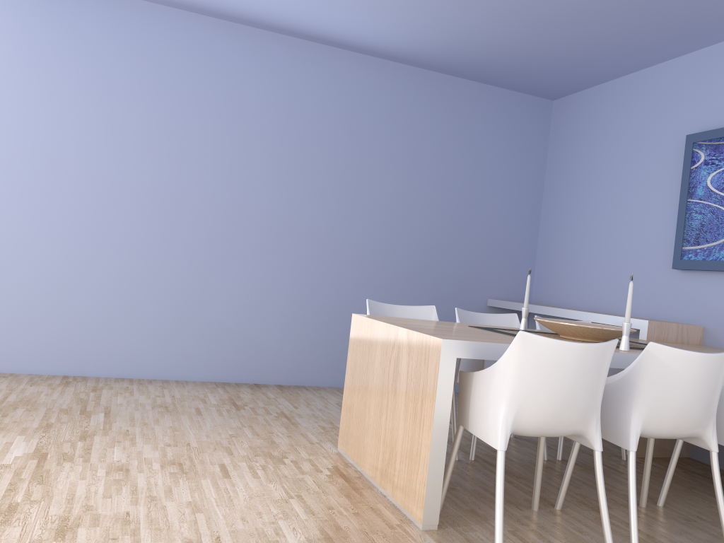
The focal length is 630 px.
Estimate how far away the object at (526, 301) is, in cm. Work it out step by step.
Edges: (529, 269), (523, 330)
Actual size ≈ 34.1 cm
Size in the image = √((529 - 523)² + (330 - 269)²) = 61 px
Distance = focal length · actual size / size in the image = 630 · 34.1 / 61 = 352.2 cm
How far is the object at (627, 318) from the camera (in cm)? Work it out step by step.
Edges: (631, 274), (625, 350)
Actual size ≈ 34.2 cm
Size in the image = √((631 - 625)² + (350 - 274)²) = 76 px
Distance = focal length · actual size / size in the image = 630 · 34.2 / 76 = 283.5 cm
